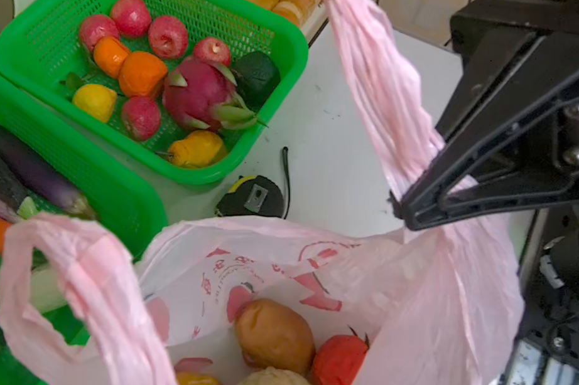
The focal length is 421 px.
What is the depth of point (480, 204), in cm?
16.2
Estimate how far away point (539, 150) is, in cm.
16.3
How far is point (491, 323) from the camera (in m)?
0.18
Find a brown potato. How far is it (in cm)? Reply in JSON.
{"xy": [273, 334], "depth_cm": 39.3}
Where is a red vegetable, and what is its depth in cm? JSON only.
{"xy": [339, 363], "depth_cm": 36.8}
